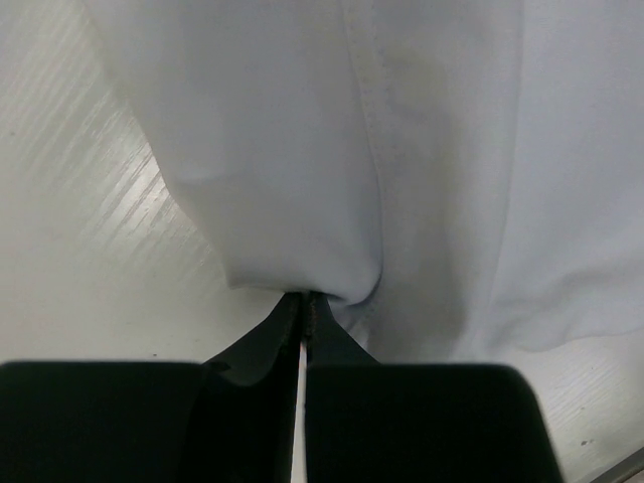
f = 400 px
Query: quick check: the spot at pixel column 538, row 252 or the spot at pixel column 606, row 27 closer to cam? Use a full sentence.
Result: Of the spot at pixel column 538, row 252 and the spot at pixel column 606, row 27, the shallower in depth is the spot at pixel column 606, row 27.
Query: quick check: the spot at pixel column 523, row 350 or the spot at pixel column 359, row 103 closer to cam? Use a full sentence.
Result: Of the spot at pixel column 523, row 350 and the spot at pixel column 359, row 103, the shallower in depth is the spot at pixel column 359, row 103.
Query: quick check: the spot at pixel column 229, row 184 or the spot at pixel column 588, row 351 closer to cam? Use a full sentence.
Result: Of the spot at pixel column 229, row 184 and the spot at pixel column 588, row 351, the shallower in depth is the spot at pixel column 229, row 184.
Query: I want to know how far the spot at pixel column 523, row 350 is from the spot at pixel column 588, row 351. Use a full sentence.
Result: Taking depth into account, the spot at pixel column 523, row 350 and the spot at pixel column 588, row 351 are 4.0 cm apart.
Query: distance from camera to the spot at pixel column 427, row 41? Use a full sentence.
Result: The camera's distance to the spot at pixel column 427, row 41 comes out to 11.9 cm.
